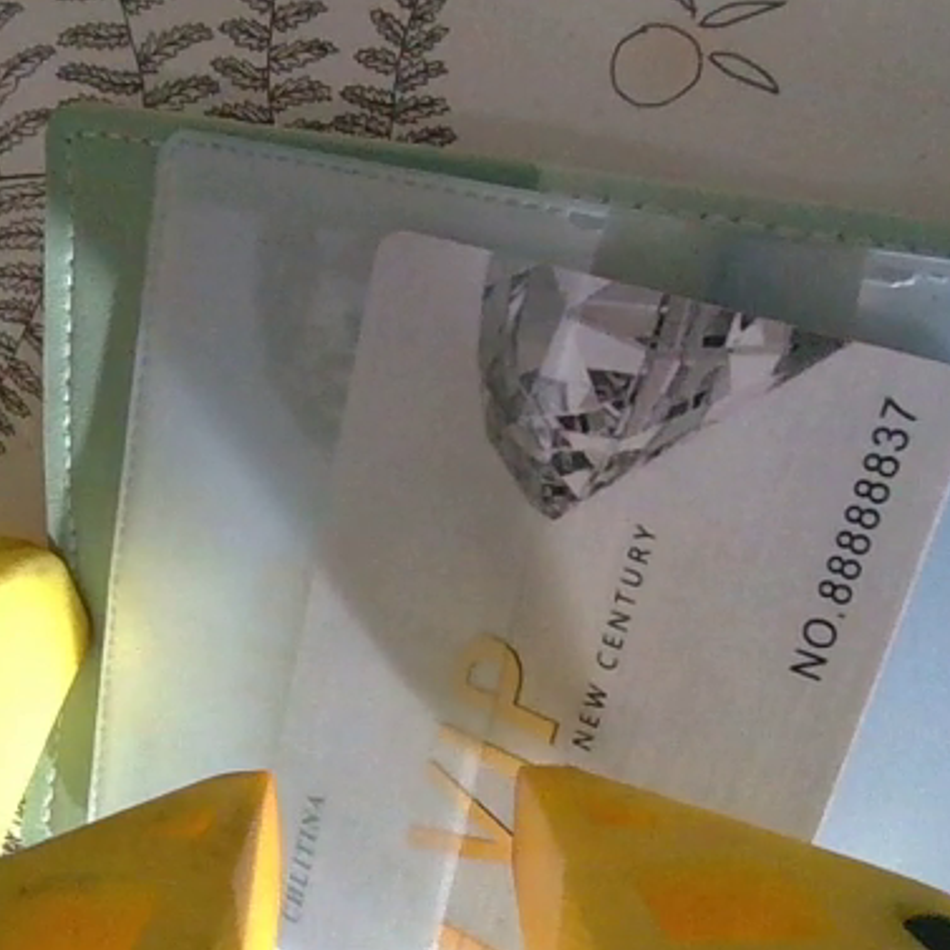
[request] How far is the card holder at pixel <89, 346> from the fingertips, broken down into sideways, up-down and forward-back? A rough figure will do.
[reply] 0.04 metres left, then 0.03 metres up, then 0.05 metres forward.
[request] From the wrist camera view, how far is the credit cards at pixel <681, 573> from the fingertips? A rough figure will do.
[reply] 0.04 metres.
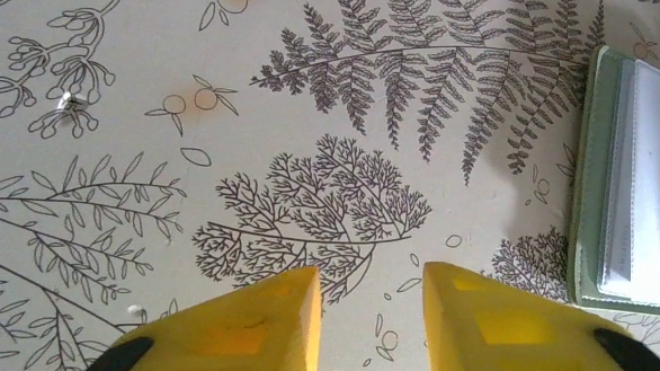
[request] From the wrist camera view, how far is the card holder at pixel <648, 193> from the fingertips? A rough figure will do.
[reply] 0.14 metres.
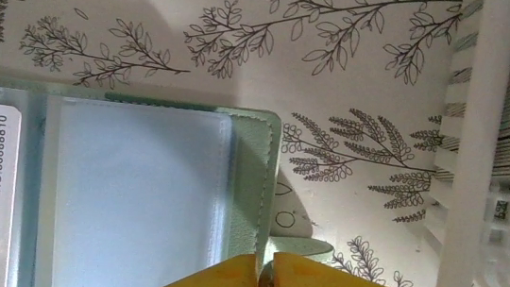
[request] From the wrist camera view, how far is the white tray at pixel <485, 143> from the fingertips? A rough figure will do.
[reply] 0.06 metres.
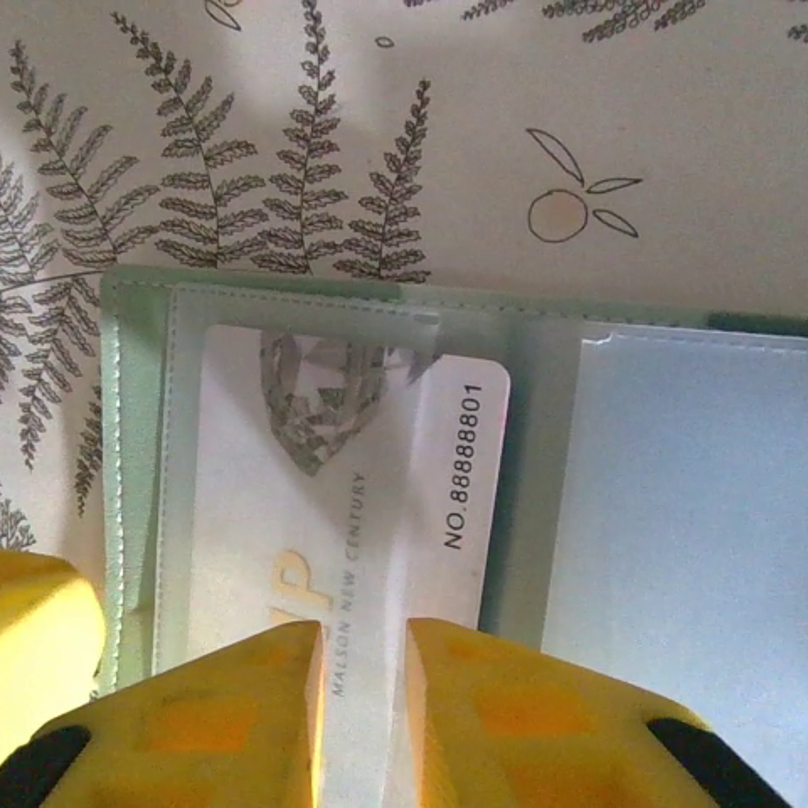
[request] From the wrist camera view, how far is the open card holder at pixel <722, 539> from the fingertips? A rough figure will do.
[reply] 0.05 metres.
